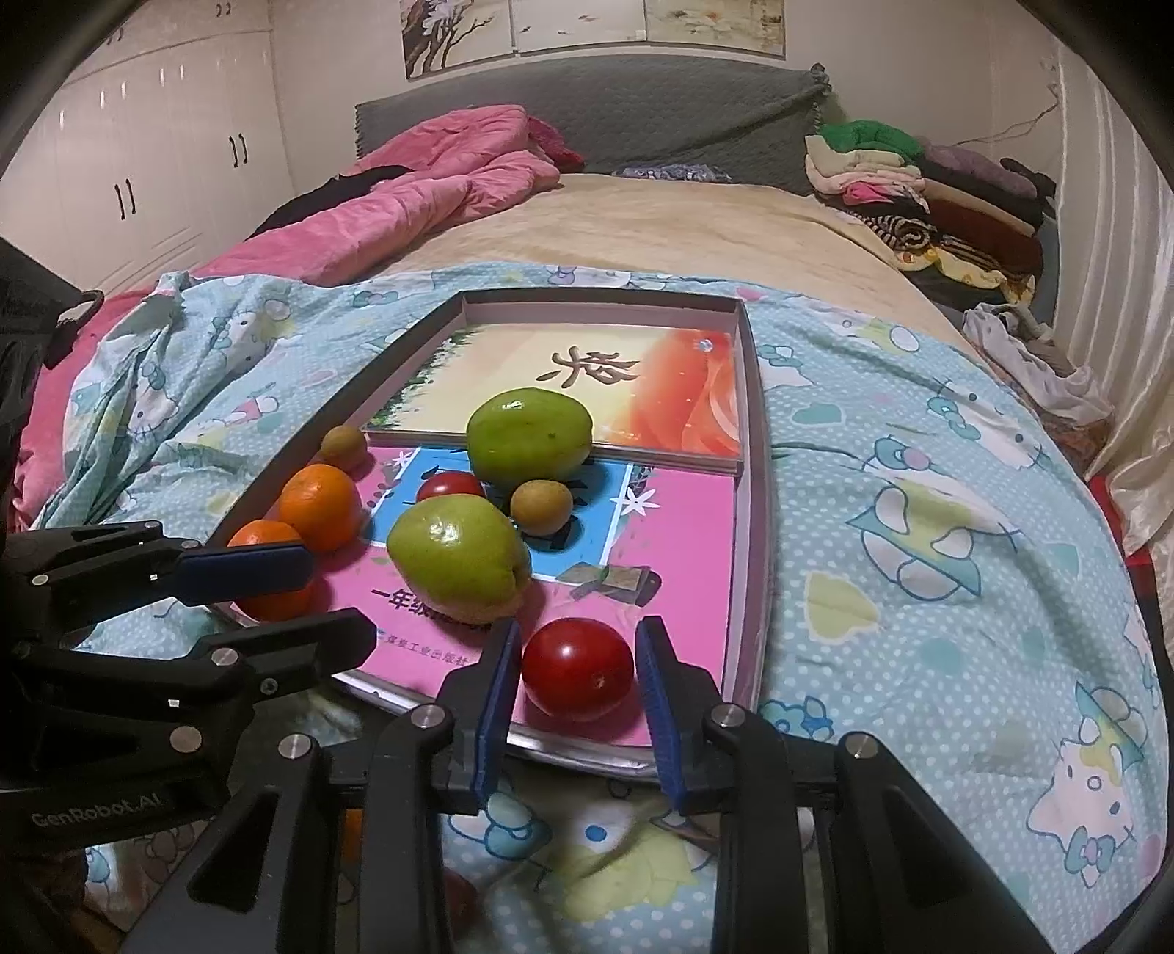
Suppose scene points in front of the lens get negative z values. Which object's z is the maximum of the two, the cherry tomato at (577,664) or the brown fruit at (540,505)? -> The cherry tomato.
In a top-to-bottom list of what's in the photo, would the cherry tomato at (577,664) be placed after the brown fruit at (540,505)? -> Yes.
